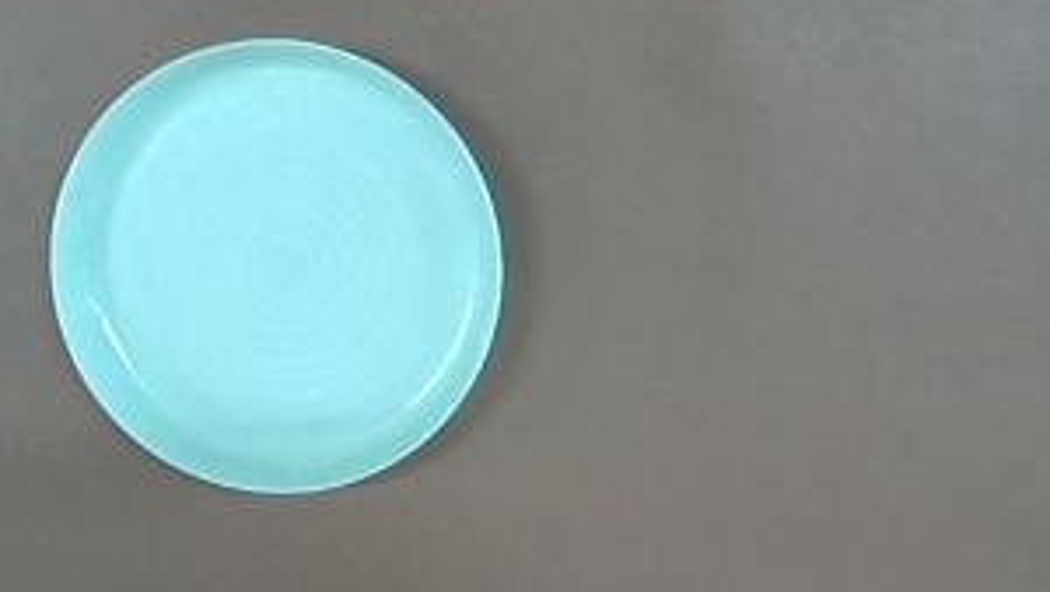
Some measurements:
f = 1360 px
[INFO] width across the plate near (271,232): 19 centimetres.
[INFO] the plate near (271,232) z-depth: 56 centimetres.
